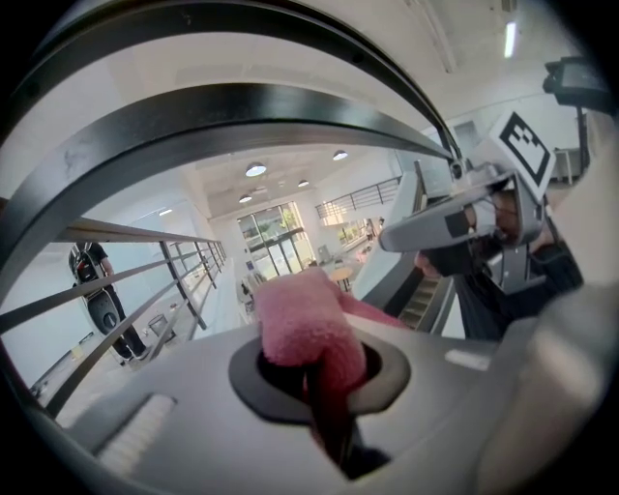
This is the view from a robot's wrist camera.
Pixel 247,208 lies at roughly 6436 millimetres from the camera.
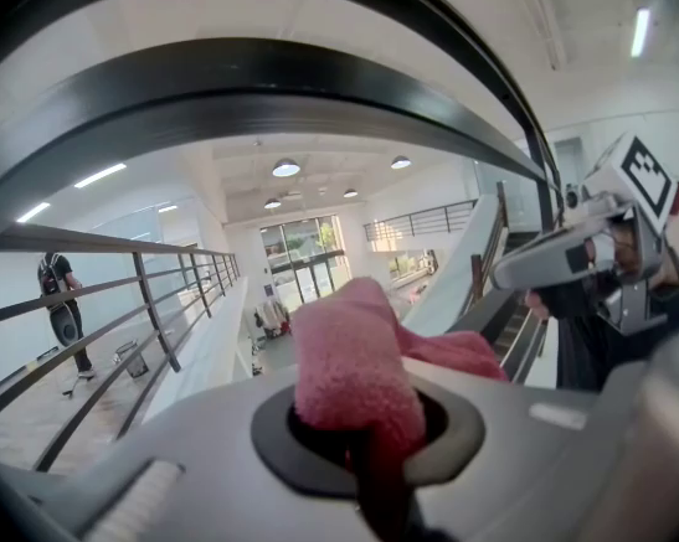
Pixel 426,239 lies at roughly 5537 millimetres from the camera.
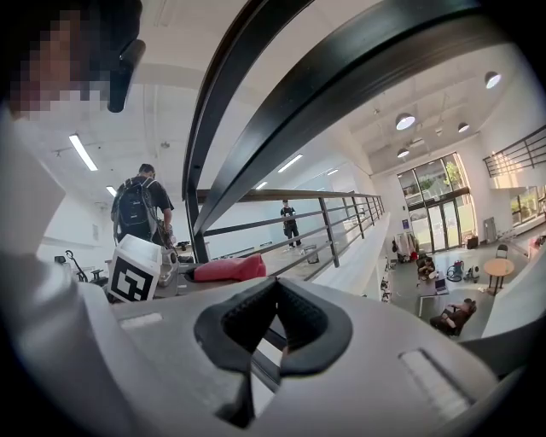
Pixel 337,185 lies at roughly 4355 millimetres from the camera.
